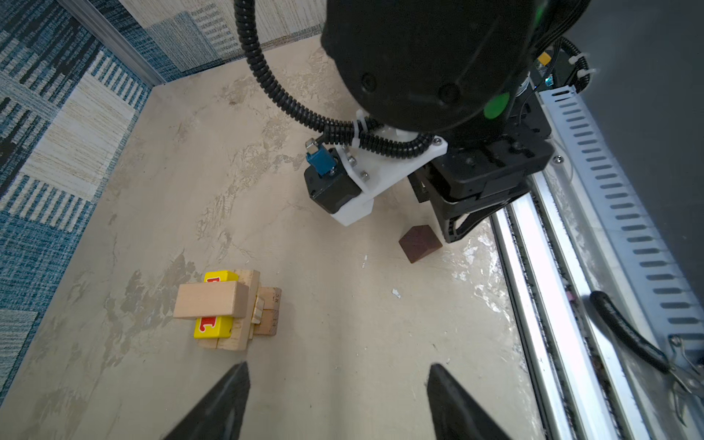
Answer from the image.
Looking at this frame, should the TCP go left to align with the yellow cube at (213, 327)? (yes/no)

Yes.

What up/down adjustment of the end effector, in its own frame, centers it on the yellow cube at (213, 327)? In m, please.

Down by 0.112 meters.

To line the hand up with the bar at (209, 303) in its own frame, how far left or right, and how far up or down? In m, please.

Left by 0.119 meters / down by 0.089 meters.

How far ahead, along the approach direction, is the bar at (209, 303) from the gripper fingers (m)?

Around 0.113 meters.

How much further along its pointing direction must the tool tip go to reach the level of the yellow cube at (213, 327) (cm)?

Around 10.6 centimeters.

